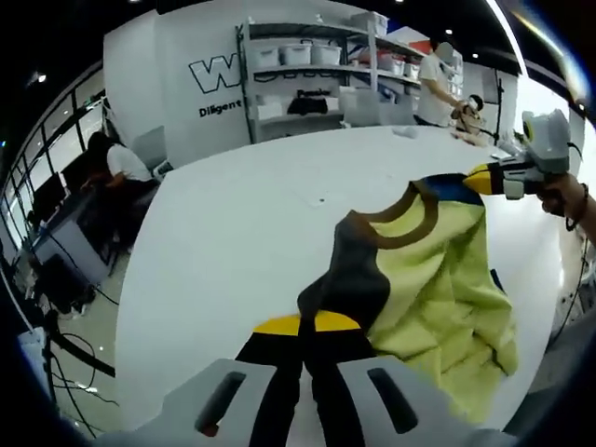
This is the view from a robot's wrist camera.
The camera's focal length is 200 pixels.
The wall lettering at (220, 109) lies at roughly 1.93 meters from the camera.
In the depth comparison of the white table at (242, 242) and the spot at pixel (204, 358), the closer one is the spot at pixel (204, 358).
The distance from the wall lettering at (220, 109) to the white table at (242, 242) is 2.28 meters.
